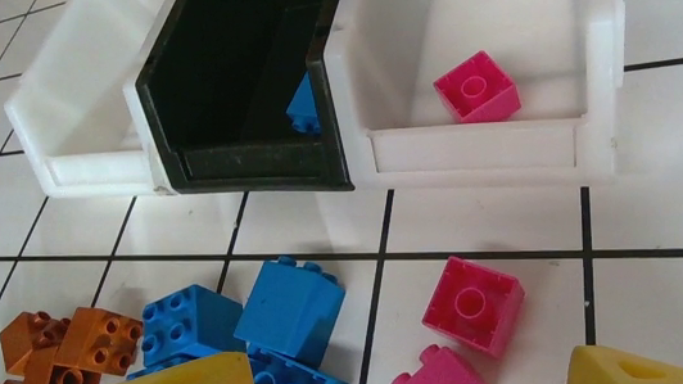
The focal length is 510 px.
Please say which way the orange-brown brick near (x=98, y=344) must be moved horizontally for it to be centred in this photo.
Right
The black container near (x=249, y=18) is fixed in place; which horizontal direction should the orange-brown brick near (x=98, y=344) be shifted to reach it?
Right
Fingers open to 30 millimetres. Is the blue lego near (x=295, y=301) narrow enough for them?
No
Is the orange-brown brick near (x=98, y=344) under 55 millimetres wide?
Yes
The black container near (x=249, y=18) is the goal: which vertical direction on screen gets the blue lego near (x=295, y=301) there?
Up
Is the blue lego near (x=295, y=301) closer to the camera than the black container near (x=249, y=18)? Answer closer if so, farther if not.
Closer
